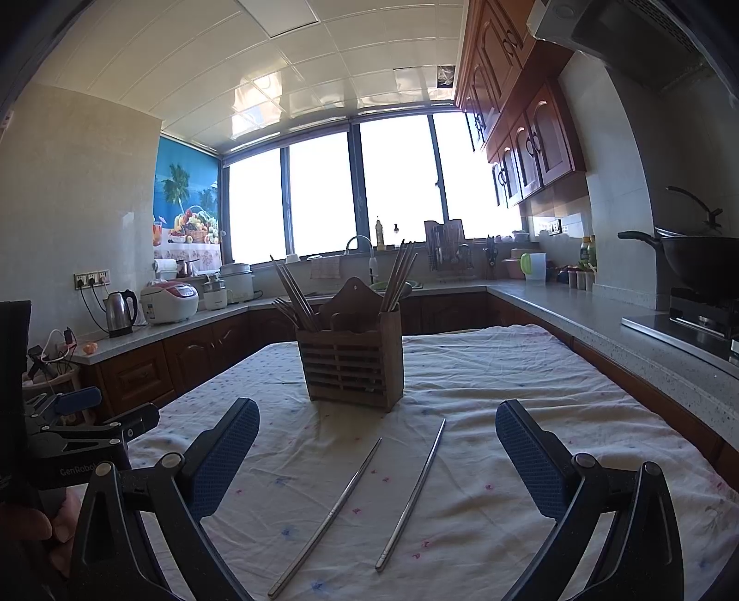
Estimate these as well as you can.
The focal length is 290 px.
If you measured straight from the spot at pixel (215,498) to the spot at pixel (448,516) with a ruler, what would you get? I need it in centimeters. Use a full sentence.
In the real scene, the spot at pixel (215,498) and the spot at pixel (448,516) are separated by 19.1 centimeters, point to point.
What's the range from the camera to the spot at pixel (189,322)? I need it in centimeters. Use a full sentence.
Looking through the camera, the spot at pixel (189,322) is about 119.1 centimeters away.
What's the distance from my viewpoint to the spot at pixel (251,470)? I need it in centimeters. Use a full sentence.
The image puts the spot at pixel (251,470) at a depth of 25.8 centimeters.
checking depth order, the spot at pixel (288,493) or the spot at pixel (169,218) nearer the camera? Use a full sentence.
Of the spot at pixel (288,493) and the spot at pixel (169,218), the lower depth value goes to the spot at pixel (288,493).
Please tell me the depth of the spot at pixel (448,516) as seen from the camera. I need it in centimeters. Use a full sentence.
The range from the camera to the spot at pixel (448,516) is 18.4 centimeters.
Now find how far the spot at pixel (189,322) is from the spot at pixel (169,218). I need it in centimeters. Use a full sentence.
The Euclidean distance from the spot at pixel (169,218) to the spot at pixel (189,322) measures 112.9 centimeters.
